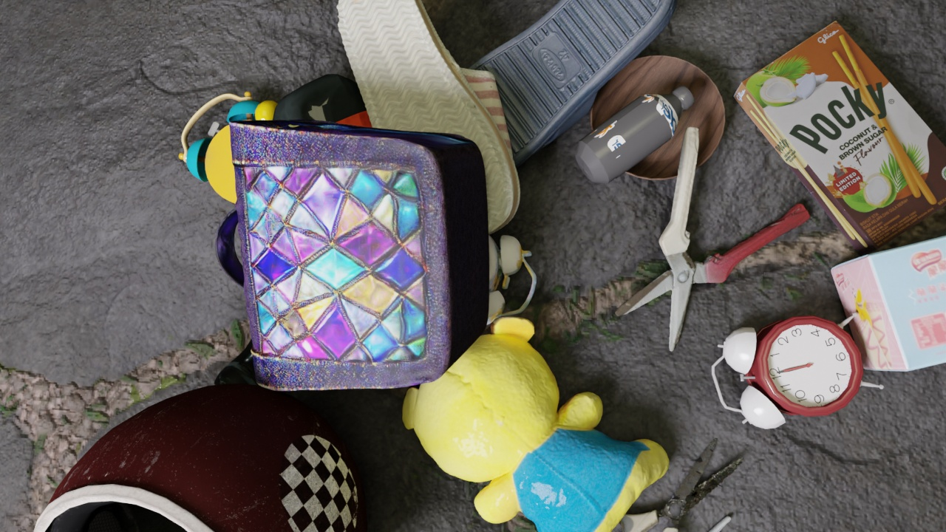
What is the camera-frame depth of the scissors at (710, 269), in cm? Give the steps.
Opposite edges: (695, 128), (670, 350)
Physical span across the line of sight ≈ 19.8 cm
Span in the image = √((695 - 670)² + (350 - 128)²) = 223 px
Focal length ≈ 680 px
Depth = focal length × physical span / span in the image = 680 × 19.8 / 223 = 60.4 cm
